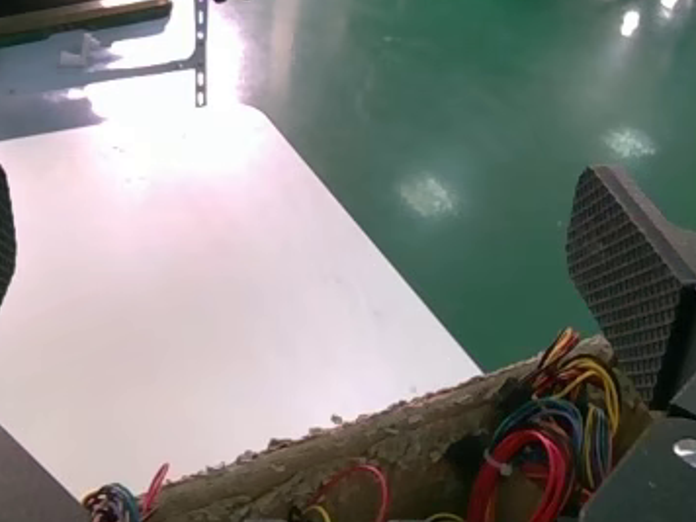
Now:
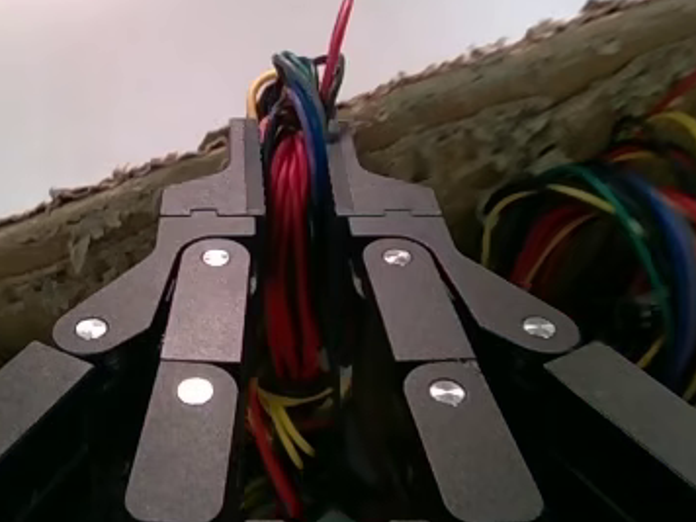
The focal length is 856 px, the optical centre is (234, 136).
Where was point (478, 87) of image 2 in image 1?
[209, 489]
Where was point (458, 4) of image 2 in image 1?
[240, 390]
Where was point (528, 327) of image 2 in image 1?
on the gripper
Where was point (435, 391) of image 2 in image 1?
out of view
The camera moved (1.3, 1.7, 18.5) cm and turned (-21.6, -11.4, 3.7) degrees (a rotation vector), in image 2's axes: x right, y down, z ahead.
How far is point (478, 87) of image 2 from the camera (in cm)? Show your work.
Match in image 1: (209, 489)
Lens distortion: small
With the camera's turn undone = (209, 489) rotated by (21.6, 11.4, -3.7) degrees = (389, 145)
Disparity in x = 389 - 478 = -89 px
Pixels from centre = 389 - 234 = 155 px
Depth = (focal length × move right - pixels from centre × move ahead) / disparity = (856 × 1.3 - 155 × 18.5) / (-89) = (1112.8 - 2867.5) / (-89) = -1754.7 / (-89) = 19.7 cm
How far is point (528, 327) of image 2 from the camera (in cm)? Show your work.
Match in image 1: it moves with the camera, so can't triangulate
Depth ≈ 10.3 cm
